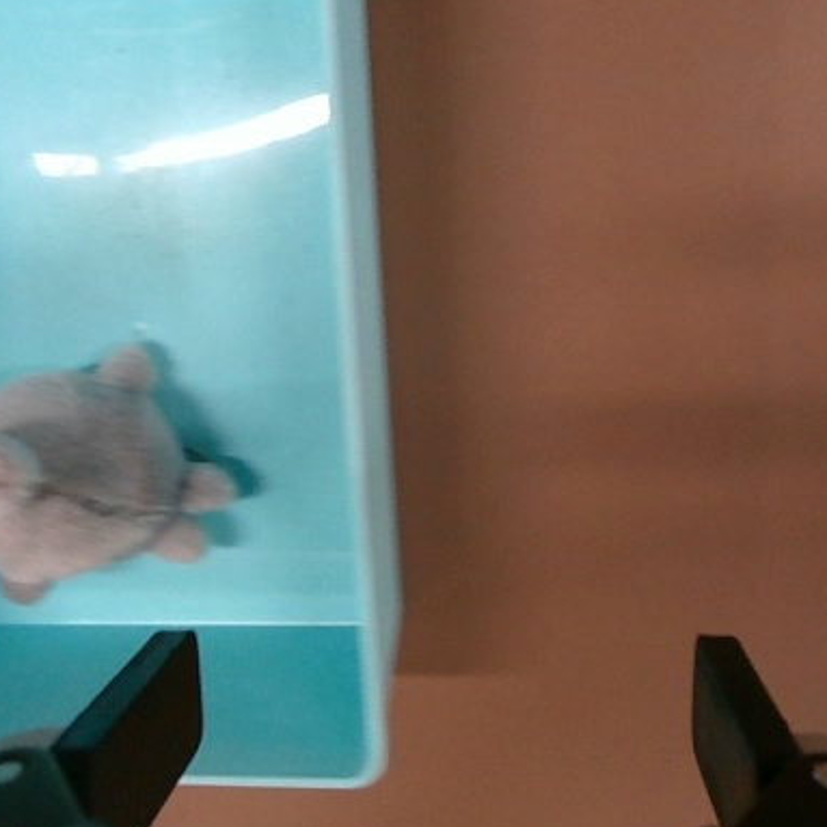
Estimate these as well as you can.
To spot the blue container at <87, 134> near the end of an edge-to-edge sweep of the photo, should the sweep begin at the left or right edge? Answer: right
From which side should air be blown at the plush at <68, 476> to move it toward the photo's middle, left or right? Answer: left
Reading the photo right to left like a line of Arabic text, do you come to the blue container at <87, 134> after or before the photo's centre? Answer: after
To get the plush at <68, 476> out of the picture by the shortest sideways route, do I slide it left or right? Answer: left
